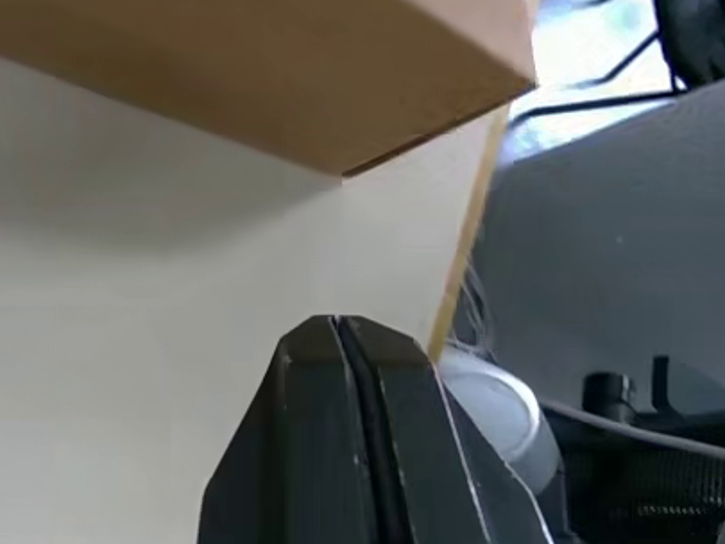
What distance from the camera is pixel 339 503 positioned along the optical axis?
6.1cm

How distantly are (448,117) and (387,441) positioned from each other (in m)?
0.113

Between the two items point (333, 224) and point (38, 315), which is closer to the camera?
point (38, 315)

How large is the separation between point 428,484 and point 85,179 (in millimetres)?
101

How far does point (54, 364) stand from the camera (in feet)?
0.408

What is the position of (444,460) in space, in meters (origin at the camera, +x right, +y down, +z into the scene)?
(0.008, 0.018, 0.067)

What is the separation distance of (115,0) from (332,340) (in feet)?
0.246

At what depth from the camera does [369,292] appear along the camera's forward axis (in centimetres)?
18.7

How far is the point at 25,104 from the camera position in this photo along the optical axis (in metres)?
0.129

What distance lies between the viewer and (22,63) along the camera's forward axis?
0.427ft

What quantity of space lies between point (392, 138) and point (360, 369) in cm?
10.7

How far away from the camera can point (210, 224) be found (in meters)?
0.155

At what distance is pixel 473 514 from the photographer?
0.063 metres

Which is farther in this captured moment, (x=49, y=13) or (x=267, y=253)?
(x=267, y=253)

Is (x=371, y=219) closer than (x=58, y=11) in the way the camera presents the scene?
No

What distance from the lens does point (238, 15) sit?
125 millimetres

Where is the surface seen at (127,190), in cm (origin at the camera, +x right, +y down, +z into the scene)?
(-4.8, -1.7, 14.2)

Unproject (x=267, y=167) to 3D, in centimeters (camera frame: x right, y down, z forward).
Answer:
(-2.3, -2.5, 16.9)

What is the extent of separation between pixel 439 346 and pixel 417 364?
0.427 ft

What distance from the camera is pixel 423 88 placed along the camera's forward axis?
155 millimetres

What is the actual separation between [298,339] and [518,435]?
36.3 centimetres
